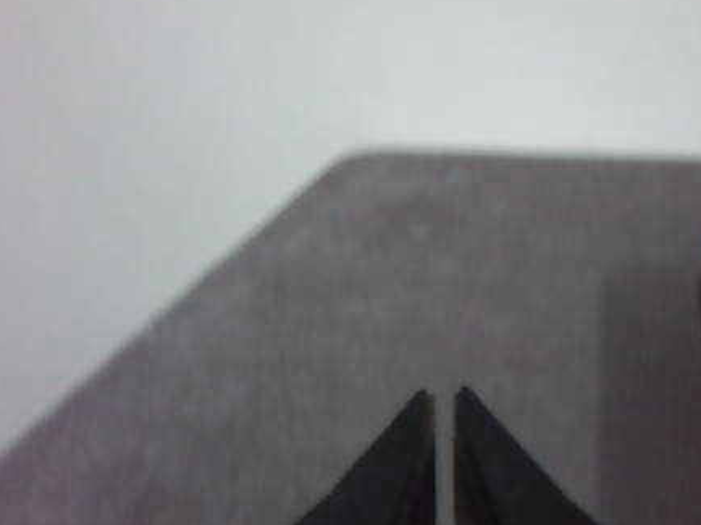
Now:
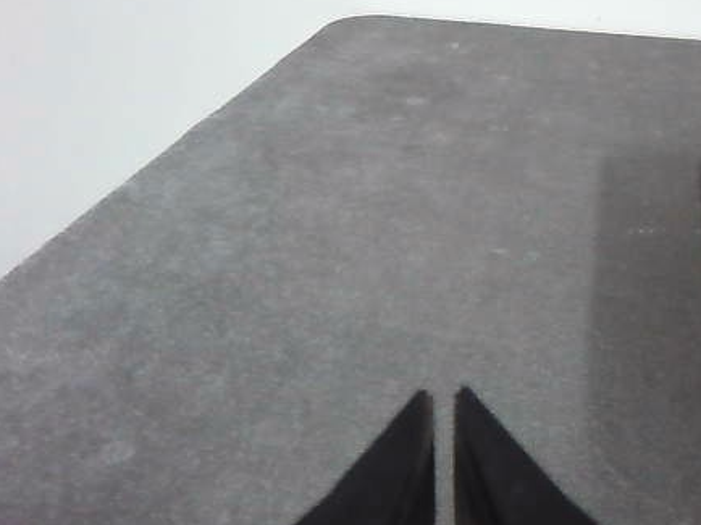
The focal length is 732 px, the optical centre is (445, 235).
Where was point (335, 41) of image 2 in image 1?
[339, 175]
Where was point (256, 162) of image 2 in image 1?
[267, 301]
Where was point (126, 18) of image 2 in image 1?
[144, 163]
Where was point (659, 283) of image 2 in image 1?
[665, 408]
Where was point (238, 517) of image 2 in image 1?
out of view
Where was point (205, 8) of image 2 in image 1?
[219, 151]
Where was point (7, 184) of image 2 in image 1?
[24, 325]
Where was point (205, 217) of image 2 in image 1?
[219, 359]
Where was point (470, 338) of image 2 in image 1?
hidden
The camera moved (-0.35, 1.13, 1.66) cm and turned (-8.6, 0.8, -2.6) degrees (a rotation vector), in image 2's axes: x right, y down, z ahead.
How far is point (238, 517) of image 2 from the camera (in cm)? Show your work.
Match in image 1: out of view, so can't triangulate
Depth by eye ~ 23.9 cm
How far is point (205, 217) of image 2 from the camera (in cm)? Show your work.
Match in image 1: (219, 359)
Lens distortion: small
Corrected for the turn = (219, 359) rotated by (8.6, -0.8, 2.6) degrees = (208, 238)
Disparity in y = 238 - 217 = 21 px
Pixels from centre = 238 - 235 = 3 px
Depth = (focal length * move down - pixels from centre * move ahead) / disparity = (732 * 1.13 - 3 * 1.66) / 21 = (827.16 - 4.98) / 21 = 822.18 / 21 = 39.2 cm
